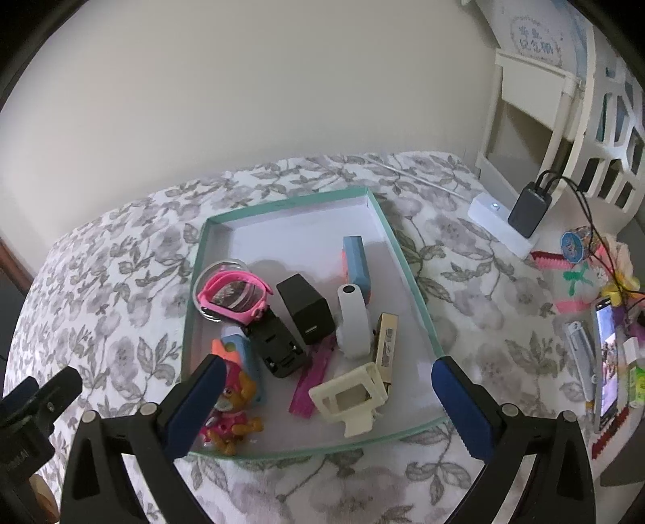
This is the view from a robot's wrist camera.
Sliding the pink watch straight sideways out of the frame, which way is the longer trip, left or right? Right
If the pink watch were pushed directly toward the centre of the photo, which way would it move in the image, left or right? Right
